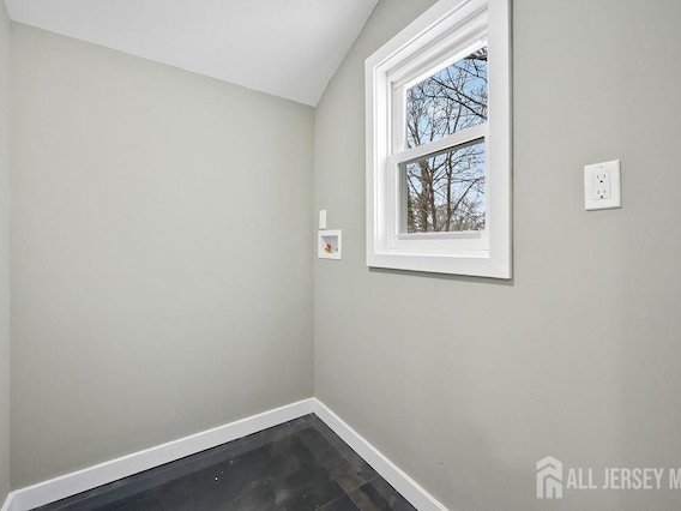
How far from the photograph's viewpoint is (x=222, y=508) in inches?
53.6

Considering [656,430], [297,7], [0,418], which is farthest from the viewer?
[297,7]

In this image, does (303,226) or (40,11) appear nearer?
(40,11)

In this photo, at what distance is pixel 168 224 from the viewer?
1663mm

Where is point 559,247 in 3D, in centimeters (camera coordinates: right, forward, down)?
(65, 94, -2)

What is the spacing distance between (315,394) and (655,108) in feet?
7.01

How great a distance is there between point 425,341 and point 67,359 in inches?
64.4

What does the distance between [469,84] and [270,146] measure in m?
1.18

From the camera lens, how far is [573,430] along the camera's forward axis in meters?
0.92

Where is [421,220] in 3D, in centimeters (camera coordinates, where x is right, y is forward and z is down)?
(40, 155, -17)

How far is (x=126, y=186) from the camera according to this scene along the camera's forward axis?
1549 mm

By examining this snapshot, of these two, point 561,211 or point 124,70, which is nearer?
point 561,211

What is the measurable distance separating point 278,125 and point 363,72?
0.63 meters

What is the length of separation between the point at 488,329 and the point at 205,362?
1.51 metres

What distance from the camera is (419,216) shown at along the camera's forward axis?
157cm

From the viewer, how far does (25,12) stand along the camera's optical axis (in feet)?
4.31

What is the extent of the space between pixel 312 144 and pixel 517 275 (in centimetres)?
159

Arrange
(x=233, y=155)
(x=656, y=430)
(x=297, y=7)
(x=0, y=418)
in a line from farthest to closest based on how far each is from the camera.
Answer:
1. (x=233, y=155)
2. (x=297, y=7)
3. (x=0, y=418)
4. (x=656, y=430)

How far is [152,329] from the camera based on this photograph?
1638 millimetres

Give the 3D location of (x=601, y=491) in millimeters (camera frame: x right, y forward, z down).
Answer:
(726, 878, 657)

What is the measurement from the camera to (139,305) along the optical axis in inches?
63.0

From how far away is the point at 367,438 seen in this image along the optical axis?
1.70 m

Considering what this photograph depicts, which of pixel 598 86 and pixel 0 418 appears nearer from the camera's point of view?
pixel 598 86
